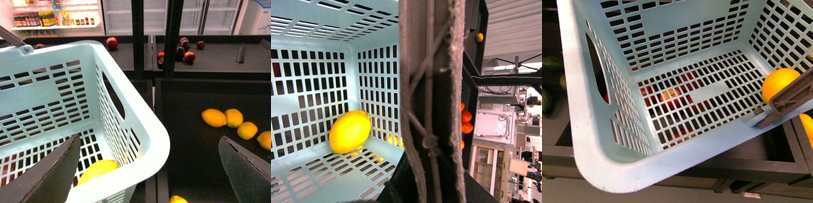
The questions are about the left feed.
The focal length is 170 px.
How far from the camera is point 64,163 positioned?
0.262ft

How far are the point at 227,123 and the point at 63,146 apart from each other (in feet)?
2.330

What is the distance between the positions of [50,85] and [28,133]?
121 mm

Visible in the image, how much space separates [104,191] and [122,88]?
12.7 centimetres

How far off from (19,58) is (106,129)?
0.195m

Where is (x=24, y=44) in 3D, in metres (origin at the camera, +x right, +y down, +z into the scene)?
(-0.187, -0.100, 0.280)

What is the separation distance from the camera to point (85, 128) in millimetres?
390

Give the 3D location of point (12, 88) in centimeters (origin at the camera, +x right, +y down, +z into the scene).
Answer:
(-21.5, -2.7, 29.1)

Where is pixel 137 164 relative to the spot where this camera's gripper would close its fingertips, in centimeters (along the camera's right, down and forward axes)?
(-0.6, 2.8, 3.9)

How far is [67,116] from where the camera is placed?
363 mm

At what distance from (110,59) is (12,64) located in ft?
0.535

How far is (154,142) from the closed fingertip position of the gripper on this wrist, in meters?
0.059

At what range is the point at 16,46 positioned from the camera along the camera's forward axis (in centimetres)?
27.6

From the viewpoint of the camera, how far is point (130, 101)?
19.9cm

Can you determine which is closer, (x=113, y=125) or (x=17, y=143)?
(x=113, y=125)

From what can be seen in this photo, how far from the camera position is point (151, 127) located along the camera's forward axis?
0.171 metres

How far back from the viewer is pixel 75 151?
9.1 cm

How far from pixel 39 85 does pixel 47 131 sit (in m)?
0.111

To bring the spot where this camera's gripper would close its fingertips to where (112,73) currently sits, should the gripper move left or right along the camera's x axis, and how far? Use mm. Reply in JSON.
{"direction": "left", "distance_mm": 41}

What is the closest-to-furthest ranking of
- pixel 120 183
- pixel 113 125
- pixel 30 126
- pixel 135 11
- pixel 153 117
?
1. pixel 120 183
2. pixel 153 117
3. pixel 113 125
4. pixel 30 126
5. pixel 135 11

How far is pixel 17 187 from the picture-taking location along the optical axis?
61 mm

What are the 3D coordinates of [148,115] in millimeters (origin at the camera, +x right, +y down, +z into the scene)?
(14, 13, 185)

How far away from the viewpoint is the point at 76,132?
0.385 metres

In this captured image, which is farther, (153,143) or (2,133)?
(2,133)

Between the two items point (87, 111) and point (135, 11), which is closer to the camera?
point (87, 111)

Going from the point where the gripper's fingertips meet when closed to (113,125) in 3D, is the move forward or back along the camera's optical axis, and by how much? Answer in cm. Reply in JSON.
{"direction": "forward", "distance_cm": 17.6}

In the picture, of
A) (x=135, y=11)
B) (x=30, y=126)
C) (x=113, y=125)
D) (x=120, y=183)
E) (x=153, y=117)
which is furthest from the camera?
(x=135, y=11)
